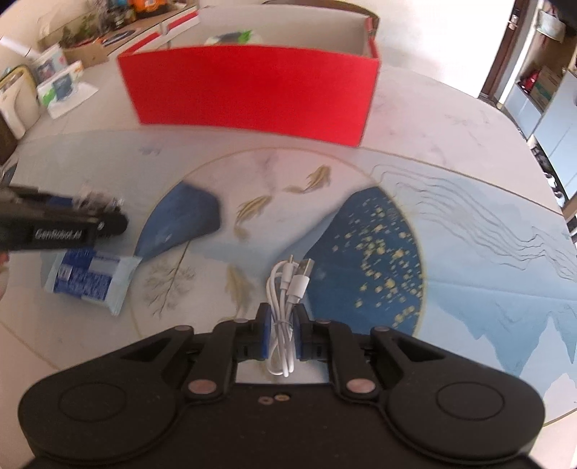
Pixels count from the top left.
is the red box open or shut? open at the top
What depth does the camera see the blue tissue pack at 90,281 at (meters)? 0.162 m
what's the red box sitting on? The red box is on the patterned table.
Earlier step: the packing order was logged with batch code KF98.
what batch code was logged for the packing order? KF98
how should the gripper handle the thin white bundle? pinch gently around the middle
